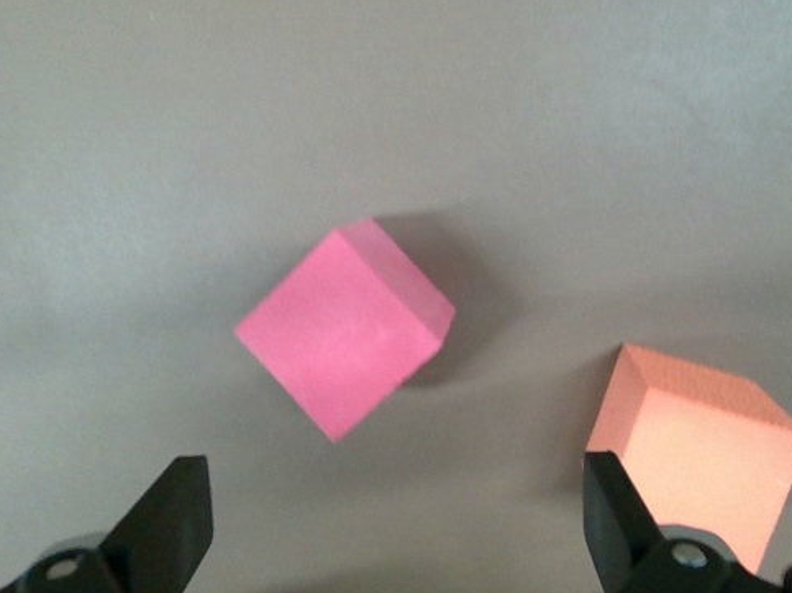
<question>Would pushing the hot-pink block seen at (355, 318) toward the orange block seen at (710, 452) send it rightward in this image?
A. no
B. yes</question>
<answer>B.</answer>
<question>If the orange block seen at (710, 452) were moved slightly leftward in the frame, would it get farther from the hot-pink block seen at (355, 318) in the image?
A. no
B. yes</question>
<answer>A.</answer>
